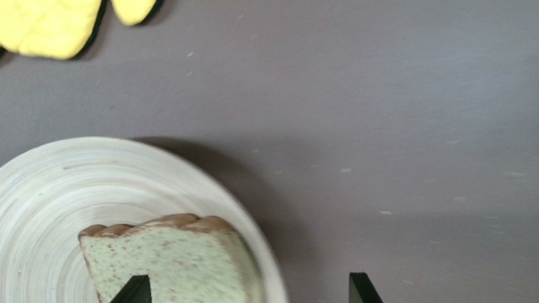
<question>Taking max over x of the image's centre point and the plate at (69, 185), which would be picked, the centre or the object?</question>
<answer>The centre</answer>
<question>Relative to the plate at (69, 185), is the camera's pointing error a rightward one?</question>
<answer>Yes</answer>
